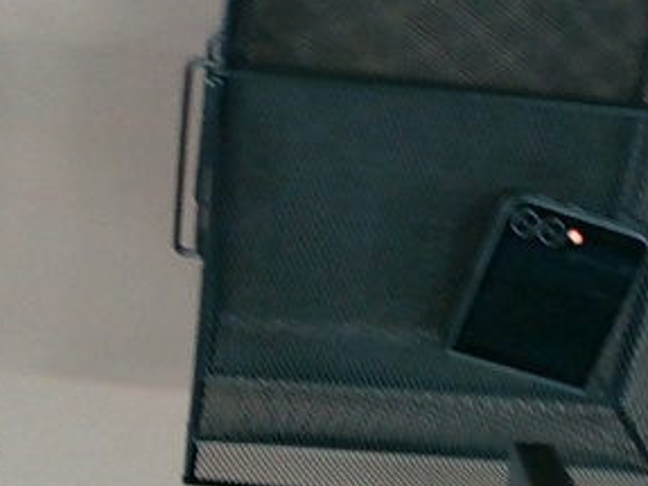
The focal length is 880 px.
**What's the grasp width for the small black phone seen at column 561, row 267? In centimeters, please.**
Best guess: 7.1 centimeters.

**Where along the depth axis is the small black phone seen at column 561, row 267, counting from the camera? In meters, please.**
0.396 meters, roughly.

